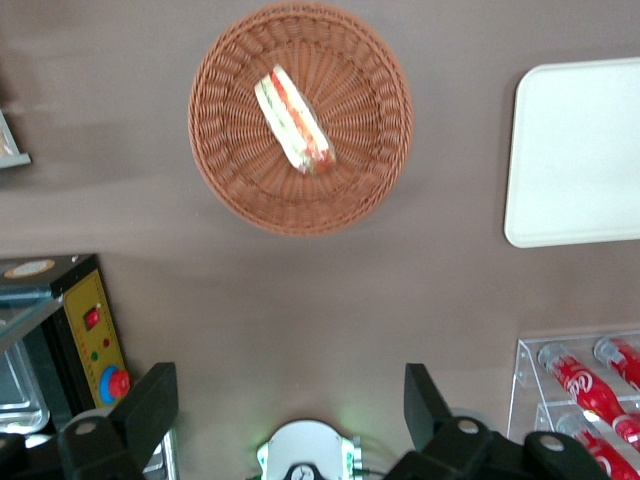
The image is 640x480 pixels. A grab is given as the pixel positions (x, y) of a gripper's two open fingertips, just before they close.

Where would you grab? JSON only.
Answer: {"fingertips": [[269, 140], [319, 107]]}

